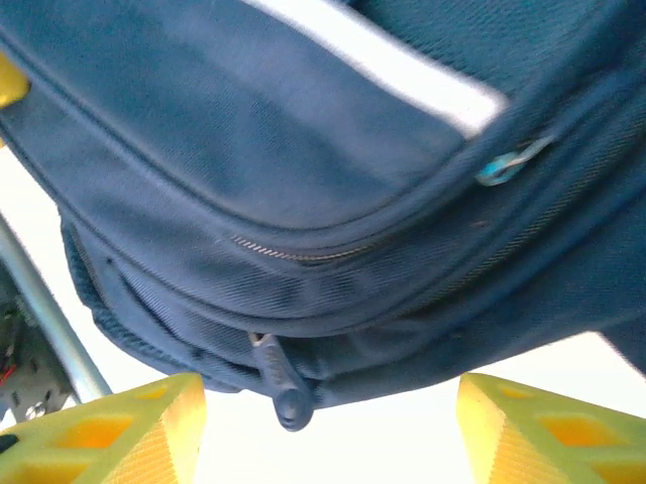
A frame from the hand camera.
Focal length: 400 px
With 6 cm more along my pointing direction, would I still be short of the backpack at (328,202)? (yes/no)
No.
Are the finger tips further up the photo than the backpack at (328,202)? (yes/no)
No.
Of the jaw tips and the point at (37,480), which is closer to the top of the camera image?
The jaw tips.
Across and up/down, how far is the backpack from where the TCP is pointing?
0.0 cm to the left / 3.8 cm up.
